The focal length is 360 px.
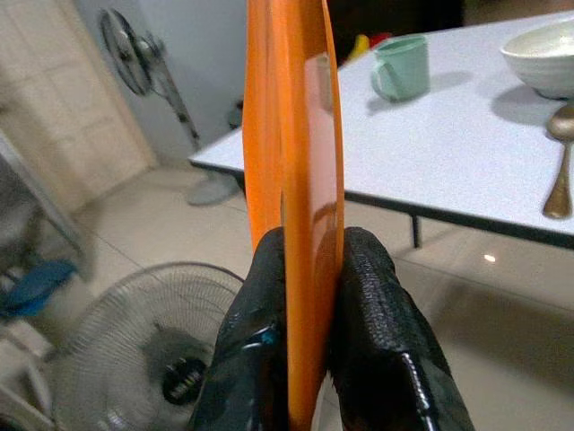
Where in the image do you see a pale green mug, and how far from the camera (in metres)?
(401, 65), 0.537 metres

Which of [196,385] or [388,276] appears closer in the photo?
[388,276]

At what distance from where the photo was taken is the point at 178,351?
0.711 m

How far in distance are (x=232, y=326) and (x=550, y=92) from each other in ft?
1.607

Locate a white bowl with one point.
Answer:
(543, 56)

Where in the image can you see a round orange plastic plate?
(287, 118)

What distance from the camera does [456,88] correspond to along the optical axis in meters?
0.533

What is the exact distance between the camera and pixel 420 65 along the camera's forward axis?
21.44 inches

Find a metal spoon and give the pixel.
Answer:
(560, 184)

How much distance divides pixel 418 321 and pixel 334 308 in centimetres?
1.5

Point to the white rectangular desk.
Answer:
(448, 135)

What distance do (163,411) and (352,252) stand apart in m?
0.724

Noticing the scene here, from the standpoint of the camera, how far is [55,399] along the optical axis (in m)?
0.616

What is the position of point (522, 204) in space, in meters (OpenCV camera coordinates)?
(0.190, -0.007, 0.297)

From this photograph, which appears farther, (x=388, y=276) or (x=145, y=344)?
(x=145, y=344)

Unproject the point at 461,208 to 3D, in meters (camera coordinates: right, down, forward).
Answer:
(0.148, -0.003, 0.314)

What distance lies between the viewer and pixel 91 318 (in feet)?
2.135

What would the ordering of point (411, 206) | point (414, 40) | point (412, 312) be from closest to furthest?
point (412, 312)
point (411, 206)
point (414, 40)

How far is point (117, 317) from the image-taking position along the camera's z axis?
68.6 centimetres

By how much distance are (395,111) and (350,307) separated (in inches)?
19.97

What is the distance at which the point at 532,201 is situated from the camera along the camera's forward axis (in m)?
0.296

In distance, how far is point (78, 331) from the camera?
0.637 m
